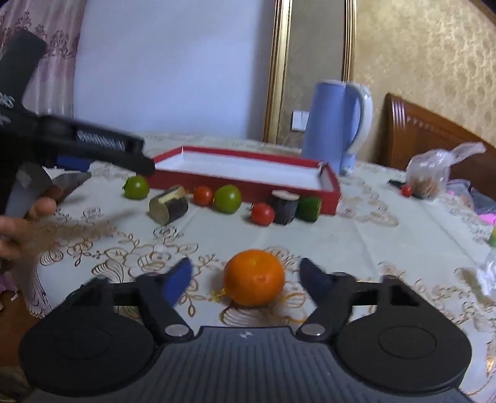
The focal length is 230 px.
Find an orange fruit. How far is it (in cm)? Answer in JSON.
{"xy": [254, 274], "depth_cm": 15.1}
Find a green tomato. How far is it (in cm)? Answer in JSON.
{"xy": [228, 196], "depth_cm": 28.5}
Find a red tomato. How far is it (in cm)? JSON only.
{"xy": [262, 214], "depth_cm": 26.5}
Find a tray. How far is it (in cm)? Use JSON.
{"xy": [257, 174], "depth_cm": 45.4}
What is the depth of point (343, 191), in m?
0.419
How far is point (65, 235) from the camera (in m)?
0.202
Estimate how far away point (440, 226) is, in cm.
31.0
